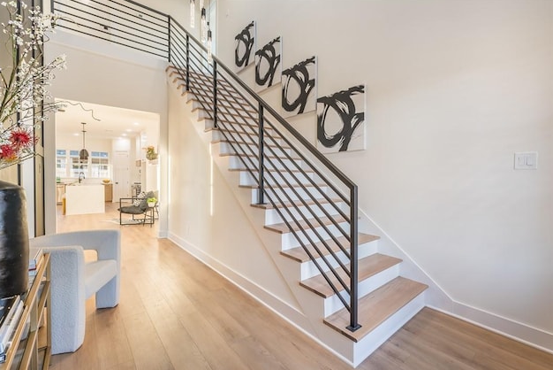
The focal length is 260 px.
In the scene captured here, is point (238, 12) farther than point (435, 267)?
Yes

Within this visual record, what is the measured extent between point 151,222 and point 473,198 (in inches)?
242

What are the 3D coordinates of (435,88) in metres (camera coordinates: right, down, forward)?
(1.39, -0.84, 2.28)

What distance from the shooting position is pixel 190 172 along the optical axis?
384cm

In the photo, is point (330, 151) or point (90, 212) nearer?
point (330, 151)

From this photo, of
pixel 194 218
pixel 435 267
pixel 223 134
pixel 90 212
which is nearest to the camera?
pixel 435 267

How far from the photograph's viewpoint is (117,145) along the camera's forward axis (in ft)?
35.5

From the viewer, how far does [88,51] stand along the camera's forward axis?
3932 millimetres

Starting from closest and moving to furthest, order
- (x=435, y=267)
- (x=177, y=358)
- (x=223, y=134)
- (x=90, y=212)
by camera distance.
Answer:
1. (x=177, y=358)
2. (x=435, y=267)
3. (x=223, y=134)
4. (x=90, y=212)

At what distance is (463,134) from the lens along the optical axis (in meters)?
2.13

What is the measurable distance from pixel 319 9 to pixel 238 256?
3.18 meters

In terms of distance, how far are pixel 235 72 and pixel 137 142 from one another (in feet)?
22.0

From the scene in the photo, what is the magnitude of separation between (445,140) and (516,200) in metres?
0.66

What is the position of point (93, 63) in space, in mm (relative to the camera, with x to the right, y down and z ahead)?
(-2811, -1860, 3974)

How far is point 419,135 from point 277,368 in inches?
85.9

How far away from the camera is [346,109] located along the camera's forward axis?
2.92 m

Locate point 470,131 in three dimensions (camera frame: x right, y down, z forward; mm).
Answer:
(1549, -428, 2093)

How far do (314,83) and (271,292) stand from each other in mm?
2500

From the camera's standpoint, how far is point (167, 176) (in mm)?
4666

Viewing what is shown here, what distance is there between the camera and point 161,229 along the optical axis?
4694mm

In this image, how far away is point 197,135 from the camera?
142 inches

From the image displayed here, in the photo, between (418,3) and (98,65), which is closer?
(418,3)

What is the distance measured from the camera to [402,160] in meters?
2.52
